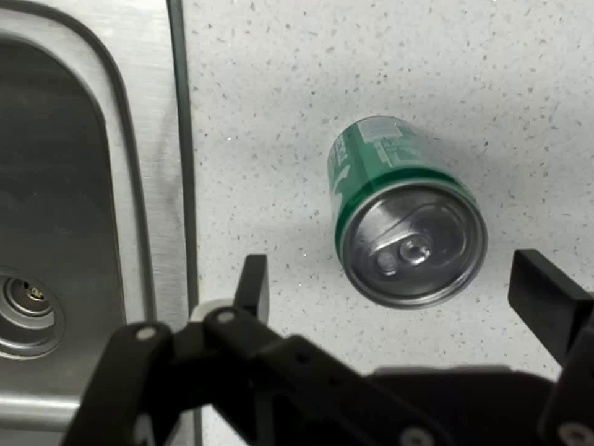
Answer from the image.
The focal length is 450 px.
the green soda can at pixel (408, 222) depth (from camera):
17 centimetres
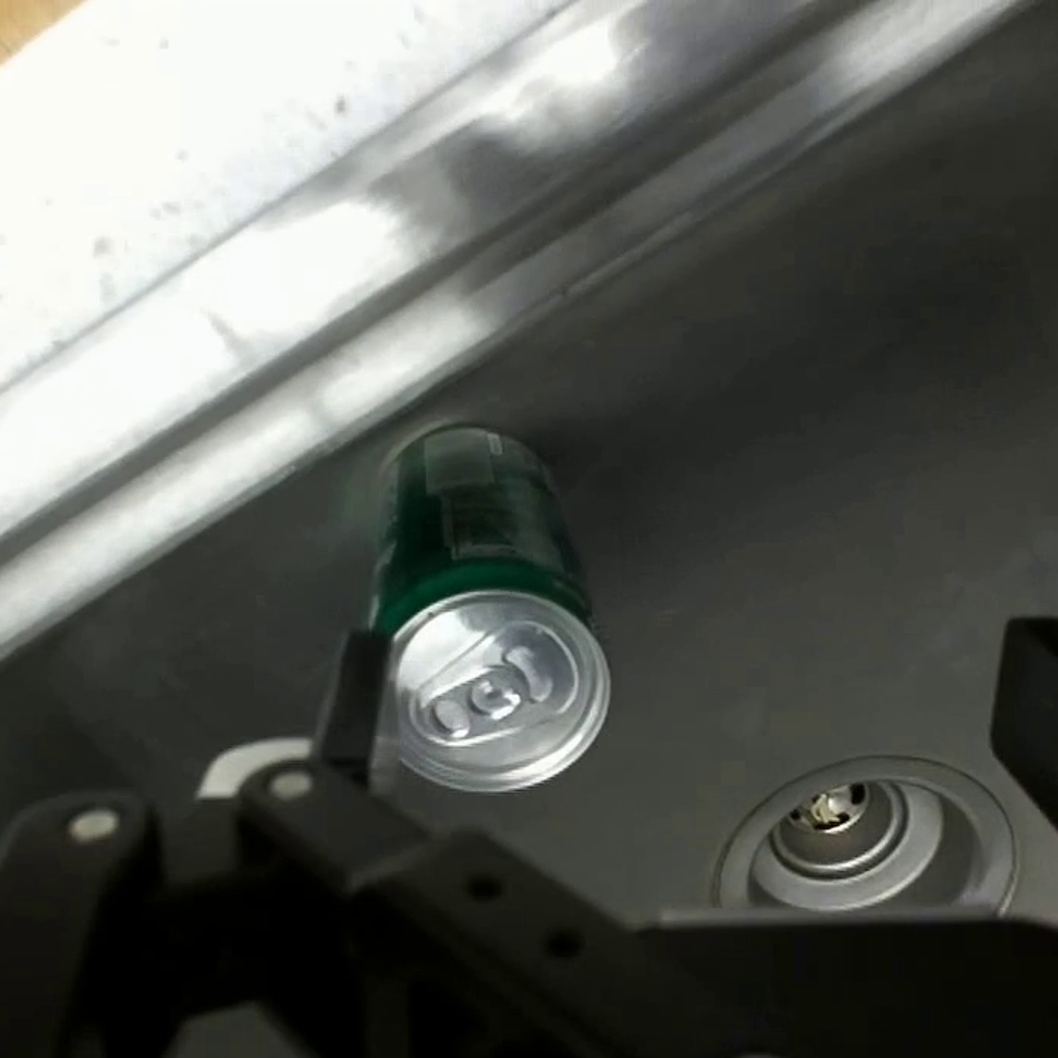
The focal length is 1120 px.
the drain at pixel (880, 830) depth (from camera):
42 centimetres
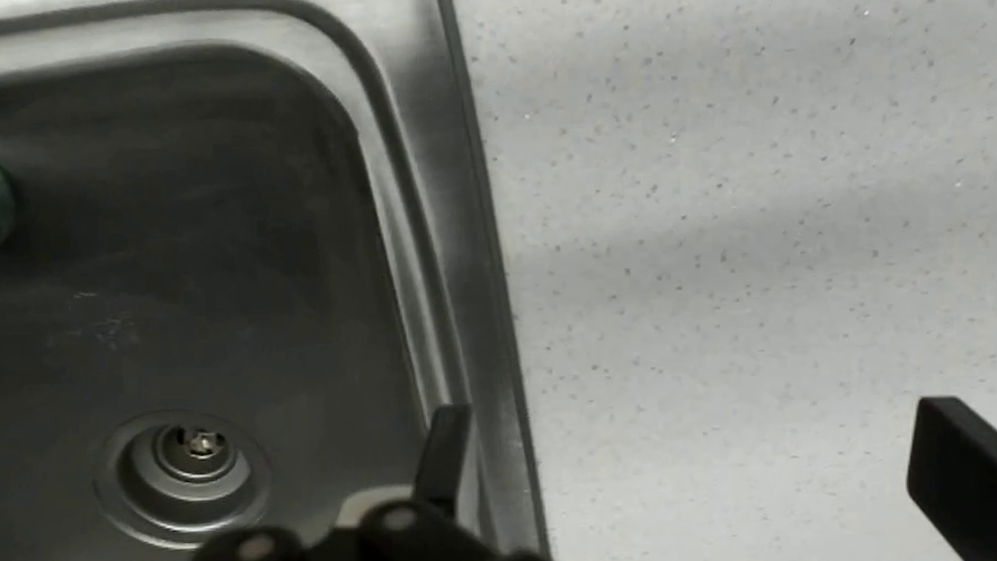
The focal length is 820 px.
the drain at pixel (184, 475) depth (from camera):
58 centimetres
